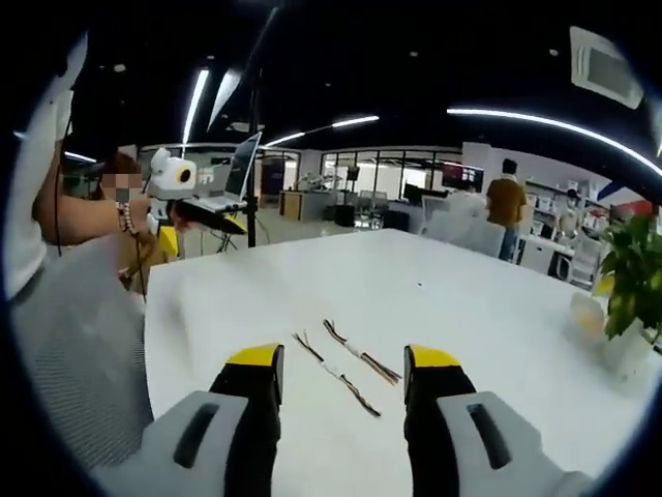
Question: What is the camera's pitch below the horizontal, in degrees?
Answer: 16°.

